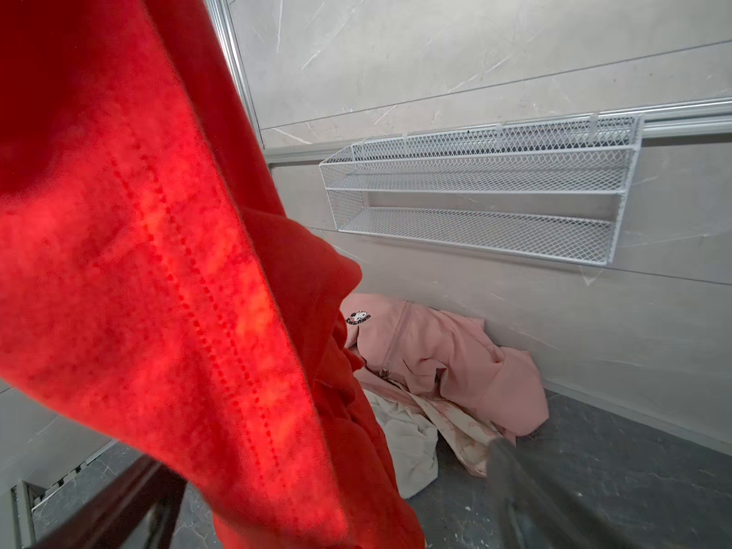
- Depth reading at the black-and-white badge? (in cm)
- ~62.7 cm
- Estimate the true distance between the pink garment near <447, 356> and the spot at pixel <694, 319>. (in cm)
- ~32.9 cm
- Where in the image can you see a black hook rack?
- not in the image
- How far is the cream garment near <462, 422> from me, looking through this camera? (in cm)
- ~50.2 cm
